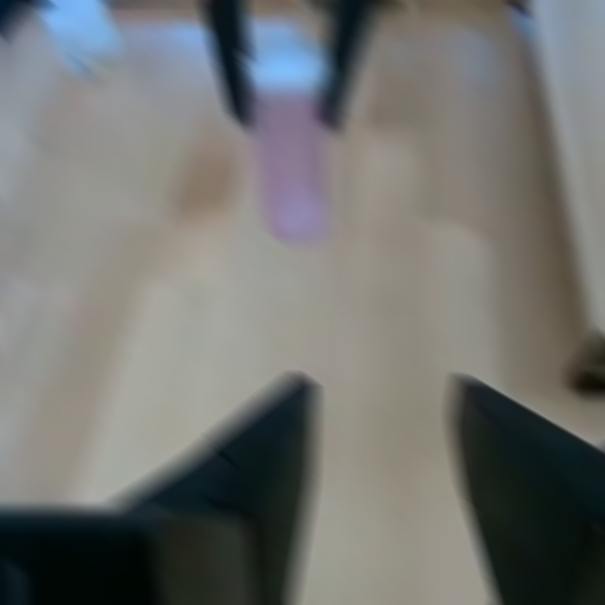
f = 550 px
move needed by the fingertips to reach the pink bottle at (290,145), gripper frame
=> Seen from the gripper's frame, the fingertips reach the pink bottle at (290,145) by moving 1.0 inches left, 1.8 inches up and 3.0 inches forward.
